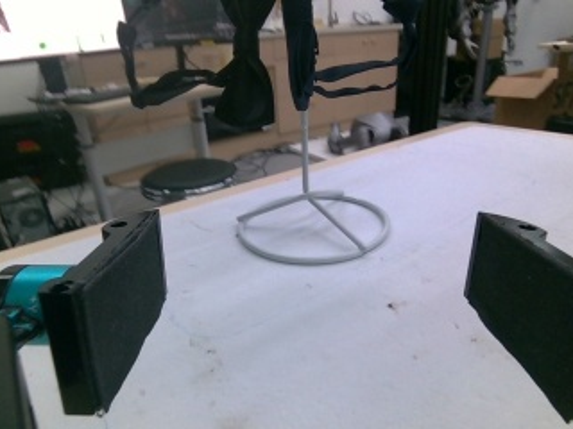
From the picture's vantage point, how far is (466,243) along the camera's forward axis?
1.030ft

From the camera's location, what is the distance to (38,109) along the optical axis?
2.451 metres

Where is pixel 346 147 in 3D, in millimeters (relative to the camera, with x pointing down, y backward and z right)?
(-448, -2610, 398)

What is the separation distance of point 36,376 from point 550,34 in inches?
175.51

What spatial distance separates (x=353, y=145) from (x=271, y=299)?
242.6 centimetres

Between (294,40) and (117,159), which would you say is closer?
(294,40)

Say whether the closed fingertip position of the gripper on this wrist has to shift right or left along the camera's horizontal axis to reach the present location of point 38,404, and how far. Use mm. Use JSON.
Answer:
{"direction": "left", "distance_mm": 131}

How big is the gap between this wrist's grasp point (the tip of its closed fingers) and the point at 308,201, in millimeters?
299

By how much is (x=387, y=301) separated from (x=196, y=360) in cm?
12.4

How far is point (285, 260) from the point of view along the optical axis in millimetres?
302

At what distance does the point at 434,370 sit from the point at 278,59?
281.0 cm

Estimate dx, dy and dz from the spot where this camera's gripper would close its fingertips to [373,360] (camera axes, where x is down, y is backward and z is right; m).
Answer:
(0.070, -0.094, 0.039)

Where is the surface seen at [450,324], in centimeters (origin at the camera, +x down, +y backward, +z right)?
(6.5, -22.9, 9.6)

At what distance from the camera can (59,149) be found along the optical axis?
2.325m

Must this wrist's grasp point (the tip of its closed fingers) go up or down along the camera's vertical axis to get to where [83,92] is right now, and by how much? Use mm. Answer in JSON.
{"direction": "up", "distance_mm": 471}

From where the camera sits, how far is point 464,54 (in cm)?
336.4

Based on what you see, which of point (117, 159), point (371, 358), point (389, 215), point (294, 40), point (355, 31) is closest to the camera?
point (371, 358)

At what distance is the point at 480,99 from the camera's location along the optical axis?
3.363 metres

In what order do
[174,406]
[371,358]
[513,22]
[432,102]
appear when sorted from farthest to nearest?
[513,22] > [432,102] > [371,358] > [174,406]

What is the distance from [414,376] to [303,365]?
0.185 feet

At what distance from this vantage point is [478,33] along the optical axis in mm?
3287

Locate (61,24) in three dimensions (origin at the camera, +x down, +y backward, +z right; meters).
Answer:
(-0.694, -1.385, -0.818)

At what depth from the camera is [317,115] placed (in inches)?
122.59

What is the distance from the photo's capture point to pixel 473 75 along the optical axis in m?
3.379

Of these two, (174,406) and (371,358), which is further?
(371,358)

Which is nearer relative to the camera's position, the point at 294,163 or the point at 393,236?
the point at 393,236

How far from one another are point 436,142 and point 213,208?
0.368 m
